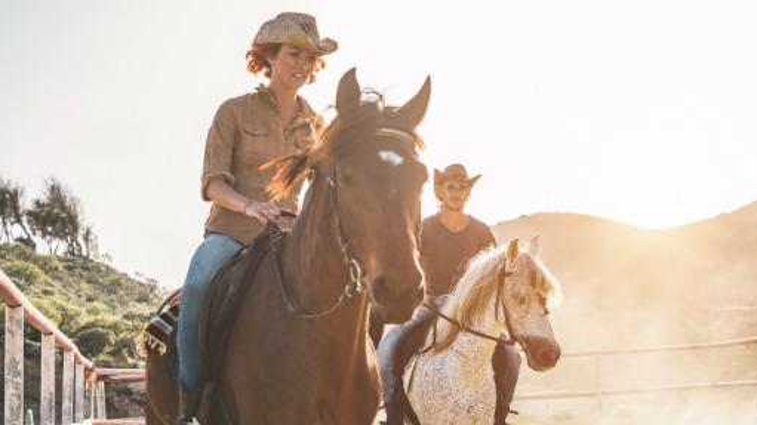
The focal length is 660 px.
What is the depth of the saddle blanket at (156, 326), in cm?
353.7
